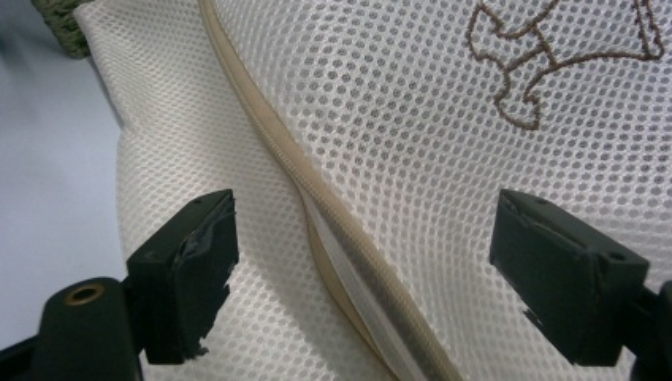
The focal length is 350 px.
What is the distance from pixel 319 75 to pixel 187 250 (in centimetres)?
6.3

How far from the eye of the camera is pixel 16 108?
19.7 centimetres

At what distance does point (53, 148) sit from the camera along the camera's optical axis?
0.182m

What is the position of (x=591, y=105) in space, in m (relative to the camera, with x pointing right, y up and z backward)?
(0.093, 0.031, -0.124)

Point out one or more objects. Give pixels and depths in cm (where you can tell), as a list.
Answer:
- tan zipper (317,197)
- embroidered motif (547,54): 12.1 cm

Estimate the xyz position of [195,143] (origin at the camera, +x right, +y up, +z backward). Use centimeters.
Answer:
(-7.2, 2.4, -17.7)

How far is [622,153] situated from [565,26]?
1.95 inches

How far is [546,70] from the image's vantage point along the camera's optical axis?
12.1cm

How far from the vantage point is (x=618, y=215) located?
0.116 meters

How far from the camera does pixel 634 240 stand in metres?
0.112

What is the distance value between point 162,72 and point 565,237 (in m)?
0.208

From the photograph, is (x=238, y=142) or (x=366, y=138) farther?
(x=238, y=142)

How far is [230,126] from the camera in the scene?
0.186m

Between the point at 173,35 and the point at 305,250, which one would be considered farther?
the point at 173,35

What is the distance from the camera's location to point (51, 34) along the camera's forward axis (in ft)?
0.763

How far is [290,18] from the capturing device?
0.109 meters

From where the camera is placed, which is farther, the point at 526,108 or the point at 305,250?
the point at 305,250
